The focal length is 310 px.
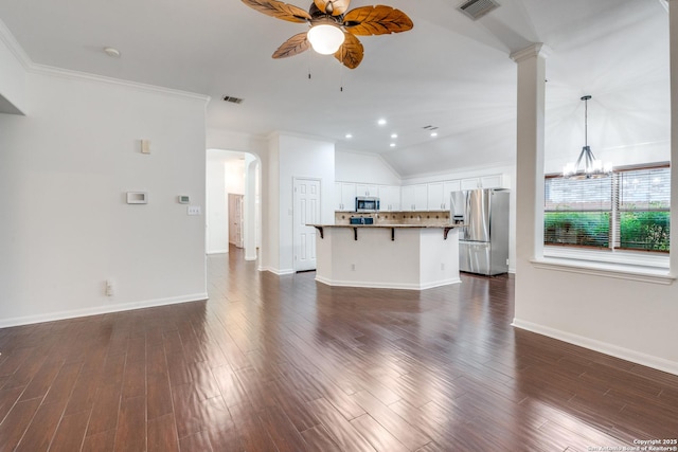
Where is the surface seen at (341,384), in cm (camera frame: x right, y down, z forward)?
(2, 114, 221)

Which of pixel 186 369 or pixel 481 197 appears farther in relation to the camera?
pixel 481 197

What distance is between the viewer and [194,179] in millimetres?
4418

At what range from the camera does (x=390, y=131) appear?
6.43 m

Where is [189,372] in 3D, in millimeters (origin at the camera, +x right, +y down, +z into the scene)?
(-1167, 1139, 2402)

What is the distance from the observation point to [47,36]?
295 cm

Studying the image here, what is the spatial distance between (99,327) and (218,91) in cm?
325

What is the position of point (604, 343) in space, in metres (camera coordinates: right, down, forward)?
(2.33, 1.03, 2.71)

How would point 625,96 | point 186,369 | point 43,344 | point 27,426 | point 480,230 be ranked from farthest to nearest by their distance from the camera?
point 480,230
point 625,96
point 43,344
point 186,369
point 27,426

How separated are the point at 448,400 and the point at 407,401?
0.89 ft

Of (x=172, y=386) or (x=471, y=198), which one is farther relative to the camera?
(x=471, y=198)

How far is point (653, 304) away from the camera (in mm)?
2457

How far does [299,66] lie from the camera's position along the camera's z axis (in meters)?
3.58

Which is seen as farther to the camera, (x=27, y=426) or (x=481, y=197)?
(x=481, y=197)

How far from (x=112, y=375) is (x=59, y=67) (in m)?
3.52

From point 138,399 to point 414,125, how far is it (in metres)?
5.74

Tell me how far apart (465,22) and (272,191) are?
187 inches

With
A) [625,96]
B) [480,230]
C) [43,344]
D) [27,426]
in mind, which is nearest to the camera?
[27,426]

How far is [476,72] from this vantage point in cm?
375

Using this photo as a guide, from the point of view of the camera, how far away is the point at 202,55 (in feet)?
10.9

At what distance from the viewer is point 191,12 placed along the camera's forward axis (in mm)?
2625

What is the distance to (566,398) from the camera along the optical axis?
6.66 ft

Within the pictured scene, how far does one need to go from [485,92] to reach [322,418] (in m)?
4.54
